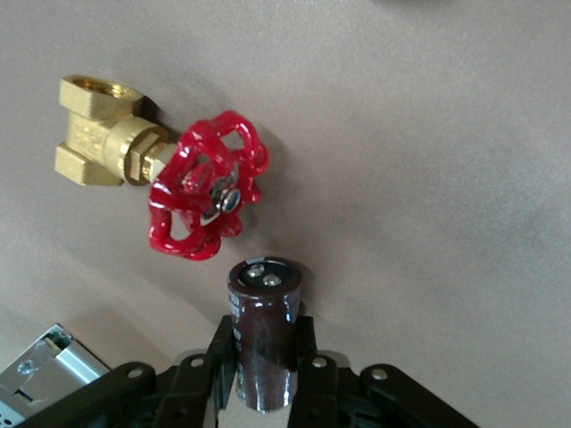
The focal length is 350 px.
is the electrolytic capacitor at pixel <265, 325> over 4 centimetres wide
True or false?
False.
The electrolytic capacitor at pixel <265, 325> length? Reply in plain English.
close to 6.5 centimetres
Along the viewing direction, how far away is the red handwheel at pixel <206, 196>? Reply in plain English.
The depth is 9.8 centimetres.
